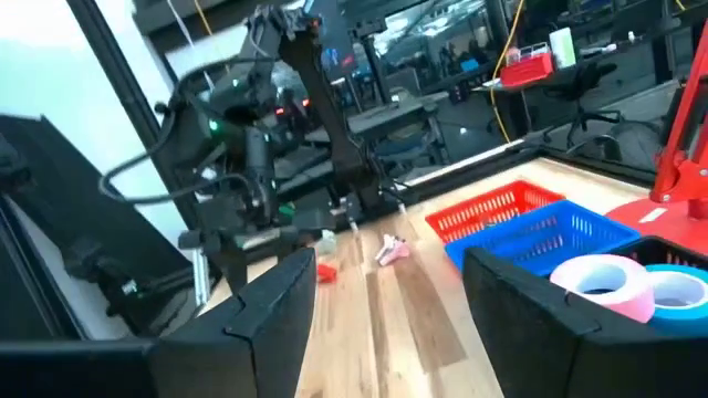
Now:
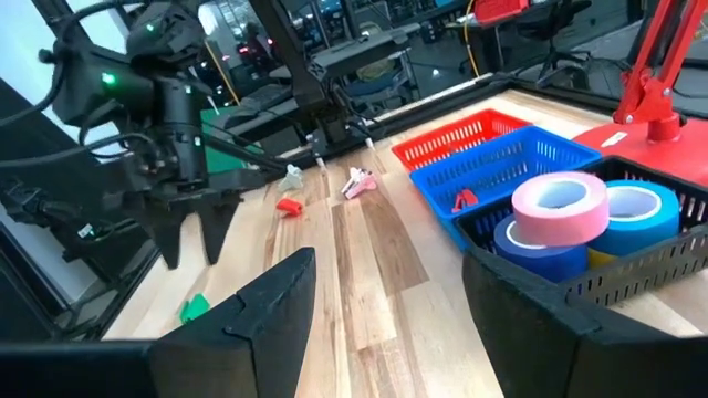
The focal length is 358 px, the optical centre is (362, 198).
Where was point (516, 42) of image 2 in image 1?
[542, 102]
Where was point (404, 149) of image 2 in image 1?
[437, 218]
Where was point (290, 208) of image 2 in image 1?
[325, 273]
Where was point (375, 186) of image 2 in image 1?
[409, 254]
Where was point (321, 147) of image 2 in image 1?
[355, 212]
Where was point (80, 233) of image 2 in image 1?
[124, 289]
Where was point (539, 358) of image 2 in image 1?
on the gripper
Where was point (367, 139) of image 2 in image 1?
[400, 205]
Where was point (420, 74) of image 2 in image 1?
[448, 133]
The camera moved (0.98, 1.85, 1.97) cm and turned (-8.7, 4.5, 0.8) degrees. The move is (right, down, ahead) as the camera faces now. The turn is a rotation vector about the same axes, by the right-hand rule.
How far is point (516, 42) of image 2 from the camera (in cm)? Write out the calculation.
Same point in image 1: (542, 102)
Lens distortion: small
Without the rotation = (542, 102) rotated by (8.7, -4.5, -0.8) degrees = (515, 43)
Disparity in x = 515 - 516 = -1 px, too small to triangulate
Depth by eye ~ 343.1 cm
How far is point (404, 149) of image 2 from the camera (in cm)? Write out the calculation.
Same point in image 1: (437, 218)
Lens distortion: small
Without the rotation = (437, 218) rotated by (8.7, -4.5, -0.8) degrees = (408, 163)
Disparity in y = 163 - 149 = 14 px
Pixels from centre = 163 - 198 = -35 px
Depth = (focal length * move down - pixels from centre * move ahead) / disparity = (358 * 1.85 - (-35) * 1.97) / 14 = (662.3 - (-68.95)) / 14 = 731.25 / 14 = 52.2 cm
